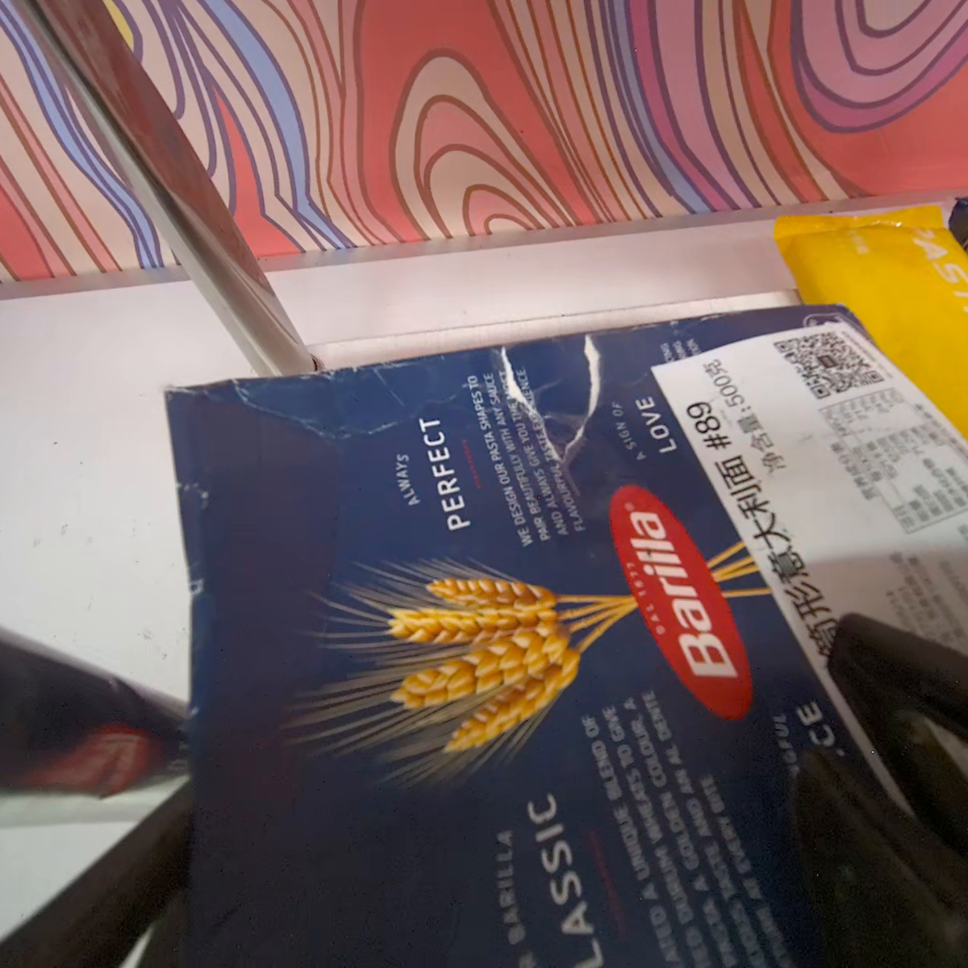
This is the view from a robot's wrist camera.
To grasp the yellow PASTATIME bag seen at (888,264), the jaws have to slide right.
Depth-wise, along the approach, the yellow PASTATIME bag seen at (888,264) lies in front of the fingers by 0.21 m.
